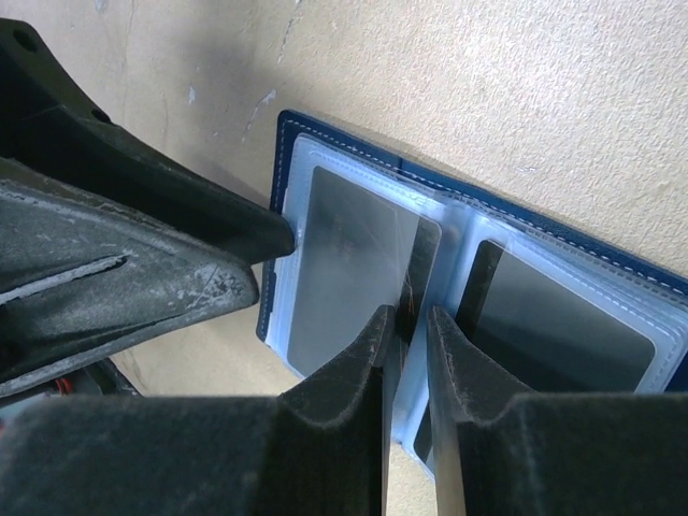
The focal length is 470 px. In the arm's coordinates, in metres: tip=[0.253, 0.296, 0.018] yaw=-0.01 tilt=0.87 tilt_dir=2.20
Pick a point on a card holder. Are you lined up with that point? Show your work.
Card holder: at (588, 319)
Where the gripper would land, going straight down: (410, 313)
Gap right in the picture ≈ 0.055 m
Gap up in the picture ≈ 0.009 m
Picture right, in the arm's axes = (cos(yaw), sin(yaw)) = (cos(-0.01), sin(-0.01)) = (1.000, -0.010)
Picture up, in the arm's axes = (-sin(yaw), cos(yaw)) = (0.010, 1.000)
Move = gap right × picture right + gap up × picture up = 0.055 × (1.000, -0.010) + 0.009 × (0.010, 1.000) = (0.055, 0.008) m
Goal = tip + move = (0.253, 0.296) + (0.055, 0.008) = (0.308, 0.304) m
Distance to move = √(0.055² + 0.008²) = 0.056 m
Lined up (within 0.02 m)? 0.056 ≥ 0.02, so no
